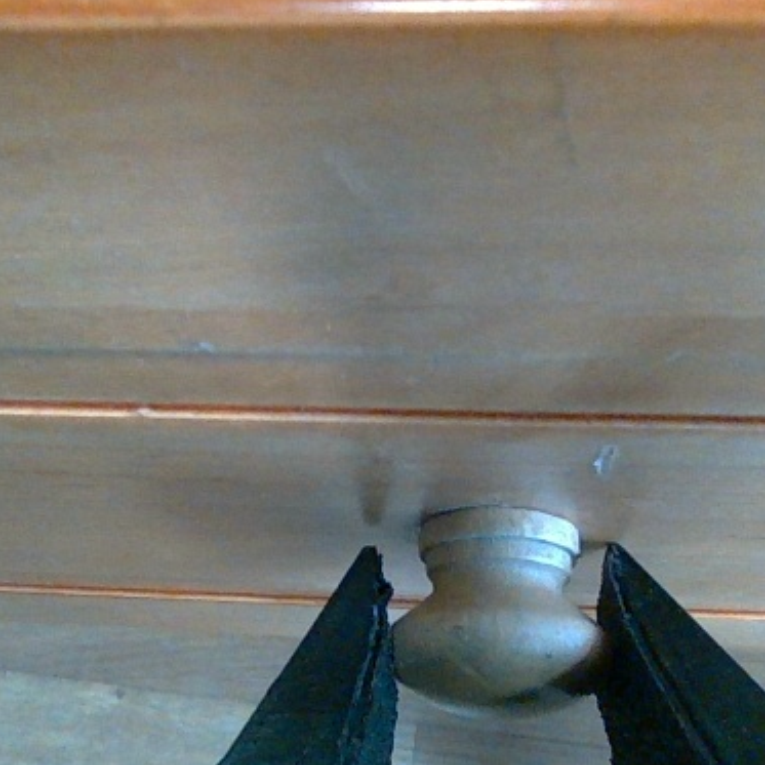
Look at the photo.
Operator: Ignore everything else; how wide is the small round knob? Report lengths in cm. Just the number.
Robot: 1.8
